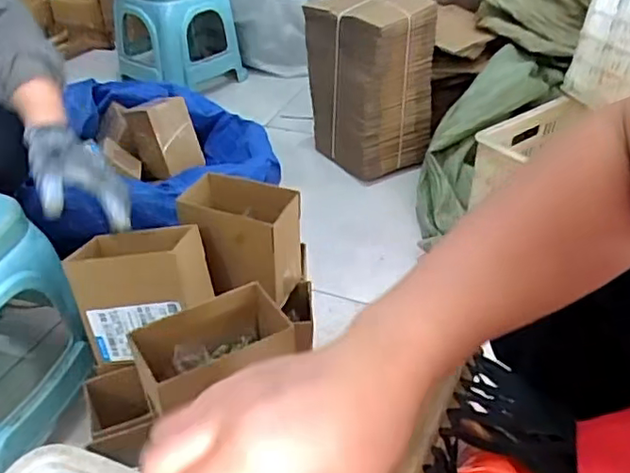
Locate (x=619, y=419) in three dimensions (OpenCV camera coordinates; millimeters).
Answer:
(261, 158, 517)

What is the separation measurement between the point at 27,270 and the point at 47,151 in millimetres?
161

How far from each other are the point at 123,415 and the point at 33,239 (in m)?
0.26

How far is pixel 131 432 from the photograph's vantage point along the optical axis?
70.0 cm

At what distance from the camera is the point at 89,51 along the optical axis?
2.12 meters

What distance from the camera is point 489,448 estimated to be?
1.920ft

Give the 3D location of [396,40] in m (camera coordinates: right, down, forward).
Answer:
(0.170, -0.407, 1.239)

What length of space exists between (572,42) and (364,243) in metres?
0.71

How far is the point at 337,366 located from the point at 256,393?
40 millimetres

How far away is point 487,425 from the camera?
0.59 meters

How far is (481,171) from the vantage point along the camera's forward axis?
105.4cm

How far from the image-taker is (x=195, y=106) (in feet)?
4.40

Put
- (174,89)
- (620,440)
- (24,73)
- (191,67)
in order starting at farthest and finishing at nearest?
(191,67) → (174,89) → (24,73) → (620,440)

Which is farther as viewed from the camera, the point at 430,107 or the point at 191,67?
the point at 191,67

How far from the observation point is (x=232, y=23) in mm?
1841

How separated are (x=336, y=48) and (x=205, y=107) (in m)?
0.34

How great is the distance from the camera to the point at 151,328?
628 millimetres

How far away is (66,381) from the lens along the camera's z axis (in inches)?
32.10

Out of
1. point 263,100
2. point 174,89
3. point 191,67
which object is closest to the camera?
point 174,89

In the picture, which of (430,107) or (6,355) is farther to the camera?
(430,107)

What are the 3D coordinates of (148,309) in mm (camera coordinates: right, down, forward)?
(-205, 90, 731)

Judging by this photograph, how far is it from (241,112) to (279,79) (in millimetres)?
166

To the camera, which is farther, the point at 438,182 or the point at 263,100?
the point at 263,100
